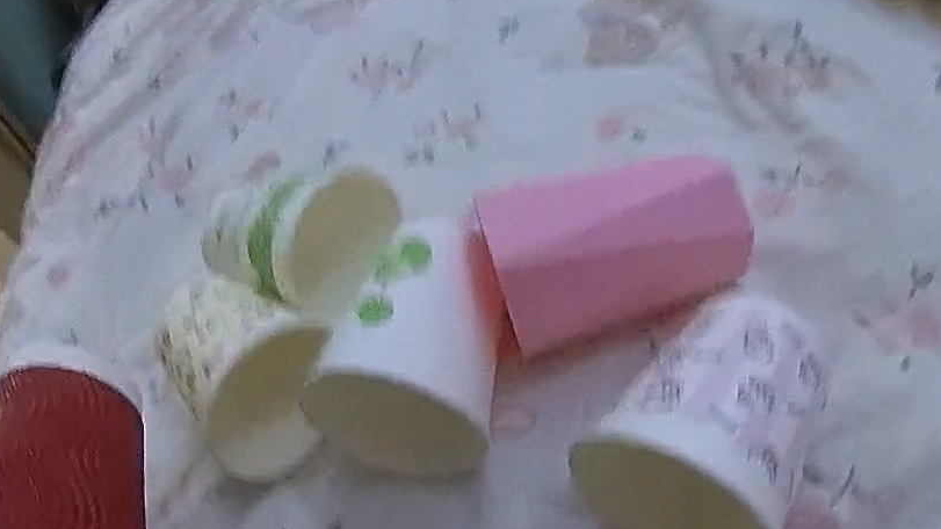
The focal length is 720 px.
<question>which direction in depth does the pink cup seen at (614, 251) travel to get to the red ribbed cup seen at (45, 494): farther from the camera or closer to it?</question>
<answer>closer</answer>
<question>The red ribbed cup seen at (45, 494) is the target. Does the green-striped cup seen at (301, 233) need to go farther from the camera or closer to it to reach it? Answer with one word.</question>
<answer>closer</answer>
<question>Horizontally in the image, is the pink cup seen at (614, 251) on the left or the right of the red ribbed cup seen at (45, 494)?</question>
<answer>right</answer>
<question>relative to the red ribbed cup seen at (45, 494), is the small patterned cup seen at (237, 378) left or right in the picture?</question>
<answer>right</answer>
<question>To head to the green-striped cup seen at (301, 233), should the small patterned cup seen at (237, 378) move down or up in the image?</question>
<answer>up</answer>
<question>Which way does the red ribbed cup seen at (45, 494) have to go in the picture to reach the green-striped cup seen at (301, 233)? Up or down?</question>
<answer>up</answer>
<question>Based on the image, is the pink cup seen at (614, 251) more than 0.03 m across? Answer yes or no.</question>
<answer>Yes</answer>
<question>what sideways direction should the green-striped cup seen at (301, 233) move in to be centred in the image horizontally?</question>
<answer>right</answer>
